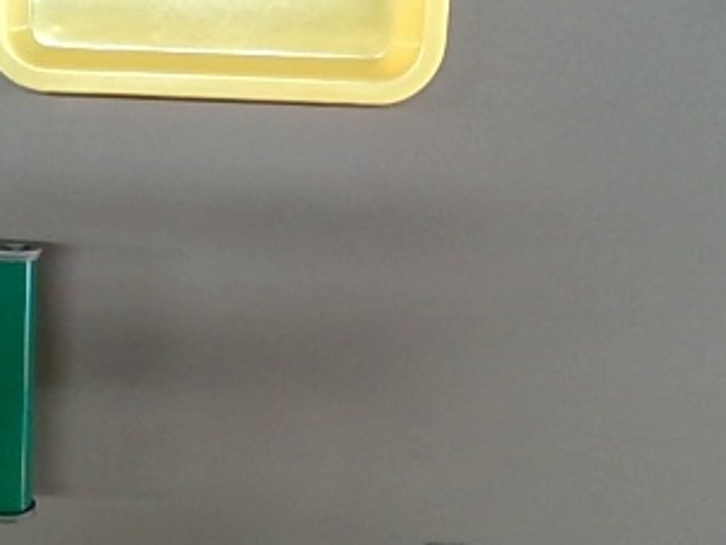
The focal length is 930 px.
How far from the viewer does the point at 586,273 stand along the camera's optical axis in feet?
2.006

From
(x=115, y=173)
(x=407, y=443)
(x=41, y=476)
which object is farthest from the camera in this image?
(x=407, y=443)

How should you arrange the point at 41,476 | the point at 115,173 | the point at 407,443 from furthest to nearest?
the point at 407,443 > the point at 41,476 > the point at 115,173

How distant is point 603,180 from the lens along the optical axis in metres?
0.599

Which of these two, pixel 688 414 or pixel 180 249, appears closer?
pixel 180 249

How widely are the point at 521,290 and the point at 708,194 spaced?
13.0 centimetres

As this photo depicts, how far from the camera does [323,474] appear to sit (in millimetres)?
610

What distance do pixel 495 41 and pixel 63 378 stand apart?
1.103 feet

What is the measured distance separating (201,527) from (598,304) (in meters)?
0.293

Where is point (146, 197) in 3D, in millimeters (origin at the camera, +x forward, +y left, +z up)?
(547, 131, 45)

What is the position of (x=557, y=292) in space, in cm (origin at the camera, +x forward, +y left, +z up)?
(61.1, -12.1, -1.2)

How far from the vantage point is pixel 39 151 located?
1.737ft

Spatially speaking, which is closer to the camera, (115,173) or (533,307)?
(115,173)

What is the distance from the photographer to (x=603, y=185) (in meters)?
0.600

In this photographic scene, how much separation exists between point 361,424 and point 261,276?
0.118 m

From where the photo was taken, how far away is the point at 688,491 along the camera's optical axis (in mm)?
661

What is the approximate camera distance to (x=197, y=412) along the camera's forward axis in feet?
1.918

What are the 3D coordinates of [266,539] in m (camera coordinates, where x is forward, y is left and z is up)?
(0.614, 0.065, -0.175)

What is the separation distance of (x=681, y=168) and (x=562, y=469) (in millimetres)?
208

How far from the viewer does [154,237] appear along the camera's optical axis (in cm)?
55.4

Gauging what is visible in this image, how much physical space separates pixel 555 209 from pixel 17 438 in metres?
0.353

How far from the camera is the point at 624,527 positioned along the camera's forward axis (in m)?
0.658

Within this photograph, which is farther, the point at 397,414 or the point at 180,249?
the point at 397,414
